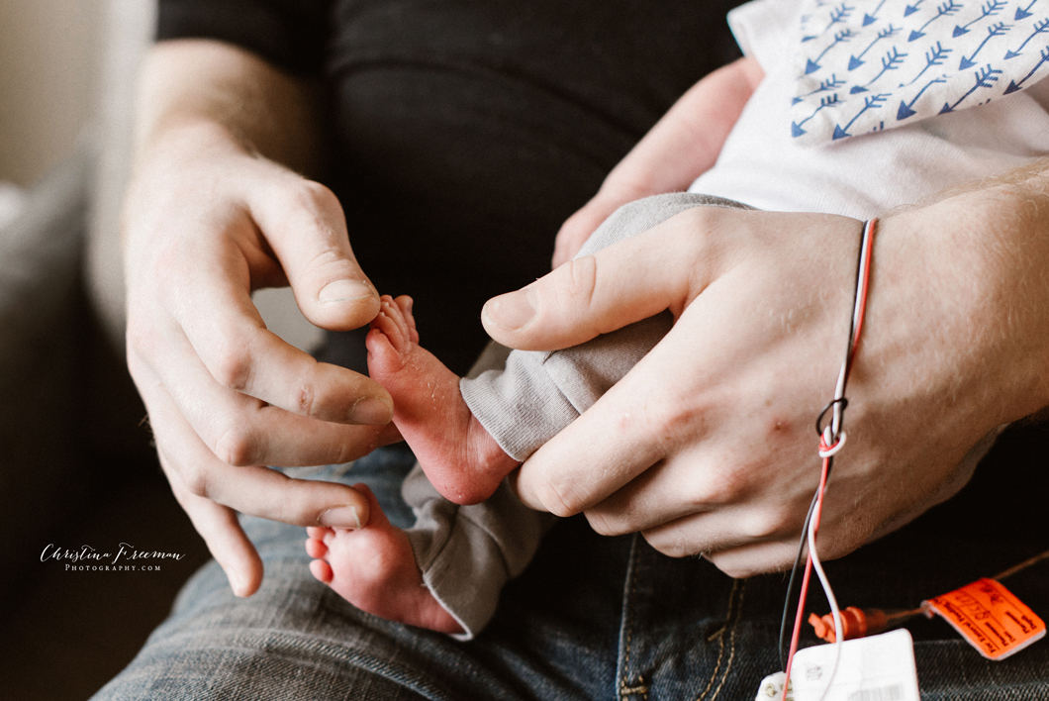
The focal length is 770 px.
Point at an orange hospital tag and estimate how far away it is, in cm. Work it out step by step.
Pixel: (990, 618)
Edges: (929, 599), (1041, 637)
Apparent span = sqrt((1041 - 929)^2 + (637 - 599)^2) = 118 px
True span: about 3.8 cm
Distance = focal length * true span / apparent span = 770 * 3.8 / 118 = 24.8 cm
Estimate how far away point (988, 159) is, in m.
0.269
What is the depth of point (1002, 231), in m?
0.216
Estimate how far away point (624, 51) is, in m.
0.352
